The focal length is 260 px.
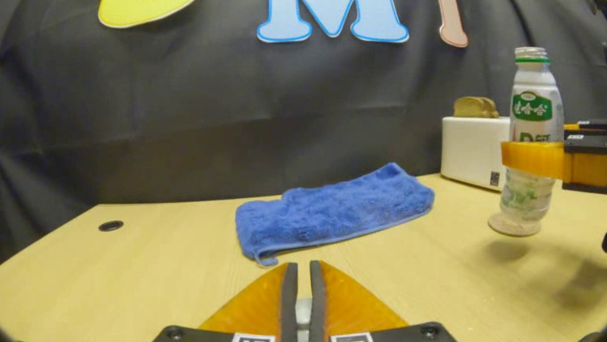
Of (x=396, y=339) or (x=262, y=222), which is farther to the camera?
(x=262, y=222)

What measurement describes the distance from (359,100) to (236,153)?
0.969 ft

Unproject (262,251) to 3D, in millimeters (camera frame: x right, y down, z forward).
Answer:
(-54, 122, 328)

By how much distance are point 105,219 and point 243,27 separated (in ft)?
1.86

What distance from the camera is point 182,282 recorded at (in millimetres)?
266

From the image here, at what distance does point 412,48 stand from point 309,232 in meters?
0.54

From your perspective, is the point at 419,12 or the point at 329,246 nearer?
the point at 329,246

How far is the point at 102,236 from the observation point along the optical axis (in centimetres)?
36.4

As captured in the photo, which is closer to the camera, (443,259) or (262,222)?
(443,259)

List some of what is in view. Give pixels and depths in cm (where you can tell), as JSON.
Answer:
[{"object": "bench", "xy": [107, 292]}, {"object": "crumpled blue cloth", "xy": [334, 210], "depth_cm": 41.7}, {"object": "round coaster", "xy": [514, 225]}]

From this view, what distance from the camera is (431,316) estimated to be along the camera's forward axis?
179mm

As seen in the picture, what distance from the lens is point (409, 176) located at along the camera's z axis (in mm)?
492

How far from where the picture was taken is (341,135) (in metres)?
0.55

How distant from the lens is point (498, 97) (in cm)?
63.0

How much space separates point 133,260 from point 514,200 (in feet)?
1.62

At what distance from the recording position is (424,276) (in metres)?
0.25

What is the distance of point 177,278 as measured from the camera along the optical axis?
0.27 metres

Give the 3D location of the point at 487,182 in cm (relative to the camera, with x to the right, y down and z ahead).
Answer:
(39.3, 3.6, 44.7)
